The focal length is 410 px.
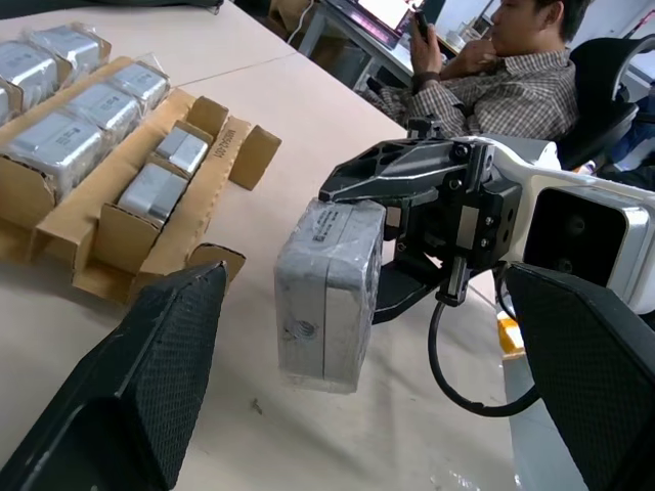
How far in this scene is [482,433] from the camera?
0.892 feet

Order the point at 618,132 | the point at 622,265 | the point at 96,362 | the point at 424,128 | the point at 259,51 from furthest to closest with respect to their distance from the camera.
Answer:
the point at 618,132
the point at 259,51
the point at 424,128
the point at 622,265
the point at 96,362

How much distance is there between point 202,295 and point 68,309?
13.3 centimetres

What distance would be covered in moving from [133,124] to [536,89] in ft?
2.89

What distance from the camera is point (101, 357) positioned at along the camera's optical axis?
6.1 cm

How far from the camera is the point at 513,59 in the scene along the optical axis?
0.90 meters

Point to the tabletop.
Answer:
(308,123)

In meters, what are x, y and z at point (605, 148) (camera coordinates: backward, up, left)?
(-0.860, 0.214, -0.602)

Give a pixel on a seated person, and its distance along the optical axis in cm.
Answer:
[490,72], 96.4 cm

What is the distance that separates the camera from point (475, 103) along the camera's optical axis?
91.2cm

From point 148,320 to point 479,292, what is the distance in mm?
402

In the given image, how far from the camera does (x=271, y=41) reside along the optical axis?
0.64 meters

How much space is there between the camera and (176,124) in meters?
0.26

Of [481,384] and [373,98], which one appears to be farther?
[373,98]

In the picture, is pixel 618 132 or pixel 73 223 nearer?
pixel 73 223

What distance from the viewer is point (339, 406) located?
0.23 meters

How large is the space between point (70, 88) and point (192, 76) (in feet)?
0.66

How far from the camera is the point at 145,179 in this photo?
20.3cm

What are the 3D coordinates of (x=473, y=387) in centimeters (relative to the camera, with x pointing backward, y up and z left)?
(-30.2, -10.5, -11.0)
